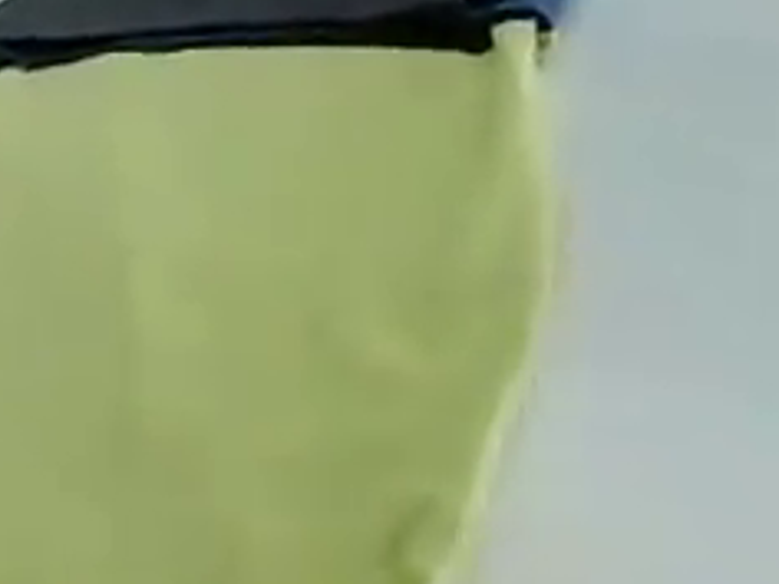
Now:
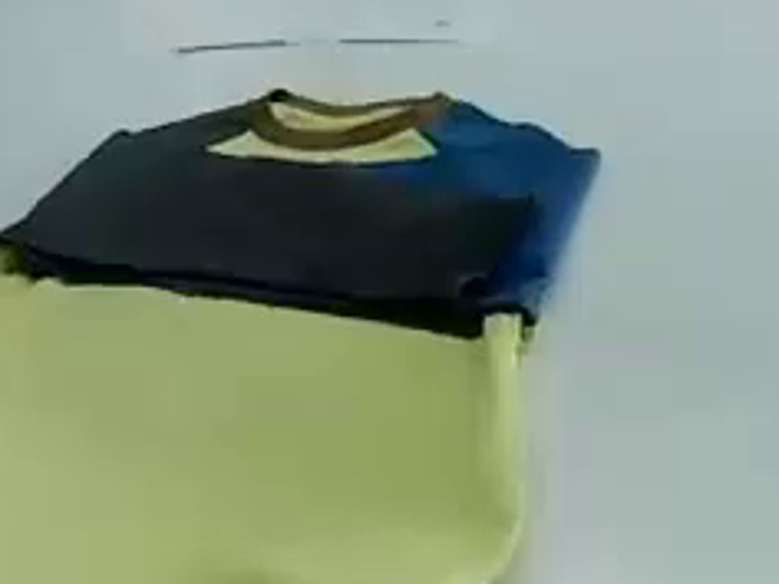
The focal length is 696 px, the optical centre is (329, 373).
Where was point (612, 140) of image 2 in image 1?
out of view
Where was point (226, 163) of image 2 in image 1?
out of view
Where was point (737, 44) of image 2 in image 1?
out of view
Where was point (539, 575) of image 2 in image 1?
[590, 283]
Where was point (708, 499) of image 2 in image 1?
out of view
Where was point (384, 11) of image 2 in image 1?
out of view
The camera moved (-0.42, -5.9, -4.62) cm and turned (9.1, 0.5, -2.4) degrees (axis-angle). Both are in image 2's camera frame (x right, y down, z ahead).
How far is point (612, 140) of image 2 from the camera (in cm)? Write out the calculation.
In image 1: out of view, so can't triangulate
Estimated depth ≈ 37.2 cm
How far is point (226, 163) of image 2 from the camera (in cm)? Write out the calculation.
In image 1: out of view, so can't triangulate
Estimated depth ≈ 41.5 cm
